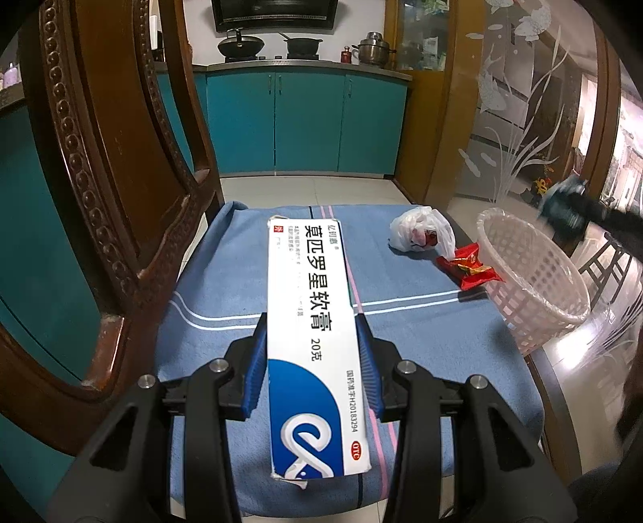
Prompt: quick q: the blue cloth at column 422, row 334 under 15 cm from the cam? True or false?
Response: False.

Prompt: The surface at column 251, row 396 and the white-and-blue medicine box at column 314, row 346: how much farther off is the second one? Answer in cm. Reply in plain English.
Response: The depth of the white-and-blue medicine box at column 314, row 346 exceeds that of the surface at column 251, row 396 by 3.3 cm.

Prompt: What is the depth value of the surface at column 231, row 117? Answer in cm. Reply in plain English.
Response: From where the picture was taken, the surface at column 231, row 117 is about 129.7 cm away.

